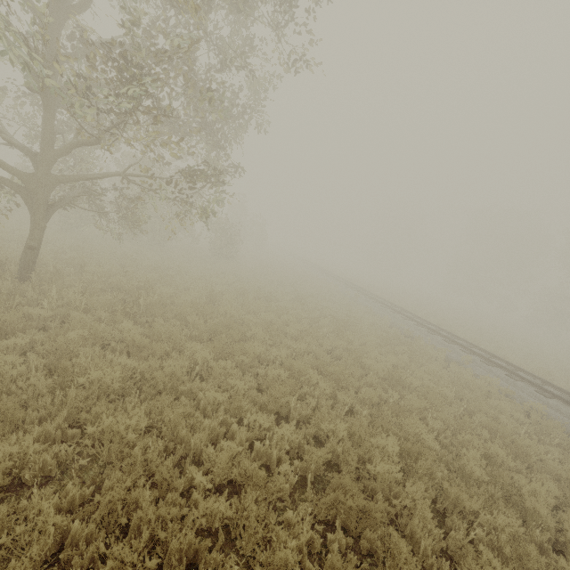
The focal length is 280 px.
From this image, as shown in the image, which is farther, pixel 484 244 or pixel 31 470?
pixel 484 244

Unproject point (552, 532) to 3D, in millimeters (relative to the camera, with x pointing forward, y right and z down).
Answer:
(5016, 4710, 4349)

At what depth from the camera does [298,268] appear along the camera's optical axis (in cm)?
3347

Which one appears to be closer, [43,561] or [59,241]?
[43,561]

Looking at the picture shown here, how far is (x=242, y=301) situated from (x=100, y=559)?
406 inches

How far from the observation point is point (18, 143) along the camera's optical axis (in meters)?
8.48

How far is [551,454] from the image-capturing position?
25.5 feet

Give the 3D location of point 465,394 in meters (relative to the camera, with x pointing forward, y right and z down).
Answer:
(10.44, 6.60, 4.00)

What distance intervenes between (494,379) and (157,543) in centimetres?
1276

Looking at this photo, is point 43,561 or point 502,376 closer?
point 43,561

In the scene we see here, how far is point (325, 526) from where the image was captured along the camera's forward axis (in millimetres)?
4125

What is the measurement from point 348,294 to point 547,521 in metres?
19.1

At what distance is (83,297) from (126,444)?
5257mm

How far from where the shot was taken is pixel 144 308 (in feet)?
31.1

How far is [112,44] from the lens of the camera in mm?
5875

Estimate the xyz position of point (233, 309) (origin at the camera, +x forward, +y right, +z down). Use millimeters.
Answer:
(11711, -2104, 1006)

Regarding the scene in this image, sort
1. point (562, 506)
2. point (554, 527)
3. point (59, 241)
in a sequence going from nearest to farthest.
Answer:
1. point (554, 527)
2. point (562, 506)
3. point (59, 241)

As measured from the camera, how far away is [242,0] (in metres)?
7.45

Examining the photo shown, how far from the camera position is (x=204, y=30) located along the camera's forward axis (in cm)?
762

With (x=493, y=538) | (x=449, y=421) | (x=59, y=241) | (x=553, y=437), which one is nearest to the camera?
(x=493, y=538)
